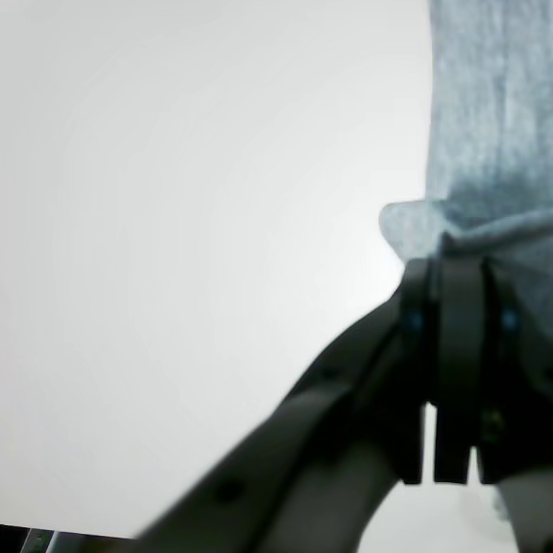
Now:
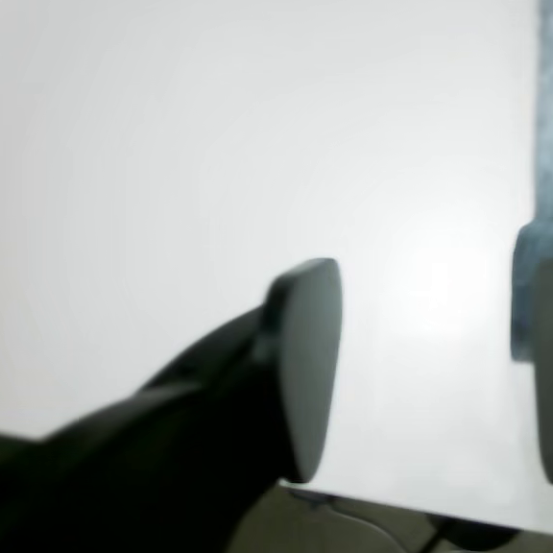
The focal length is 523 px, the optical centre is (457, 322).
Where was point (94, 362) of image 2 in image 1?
[35, 431]
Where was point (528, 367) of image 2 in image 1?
hidden
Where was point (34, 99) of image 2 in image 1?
out of view
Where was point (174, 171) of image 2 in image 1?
[84, 227]
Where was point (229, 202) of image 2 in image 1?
[146, 255]
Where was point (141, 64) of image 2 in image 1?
[33, 117]
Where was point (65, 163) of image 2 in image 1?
out of view
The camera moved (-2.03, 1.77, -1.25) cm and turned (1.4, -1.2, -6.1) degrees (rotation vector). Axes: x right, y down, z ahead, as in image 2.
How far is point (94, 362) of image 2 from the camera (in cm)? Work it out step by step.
In image 1: (35, 431)
Lens distortion: too large to triangulate
Estimated depth ~ 28.6 cm
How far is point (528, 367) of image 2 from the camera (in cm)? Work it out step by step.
In image 1: hidden, so can't triangulate
Estimated depth ~ 20.3 cm
